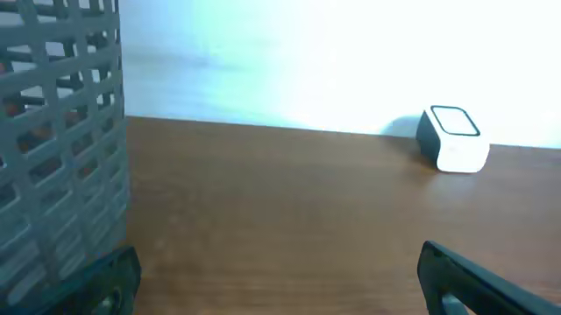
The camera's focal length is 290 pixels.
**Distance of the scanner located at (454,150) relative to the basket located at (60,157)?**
Taking depth into account, the basket located at (60,157) and the scanner located at (454,150) are 54.4 centimeters apart.

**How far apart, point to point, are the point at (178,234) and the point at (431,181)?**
The 3D distance between the point at (178,234) and the point at (431,181) comes to 40.5 centimeters.

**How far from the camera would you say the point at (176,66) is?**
The estimated depth of the point at (176,66) from the camera is 58.2 centimeters.

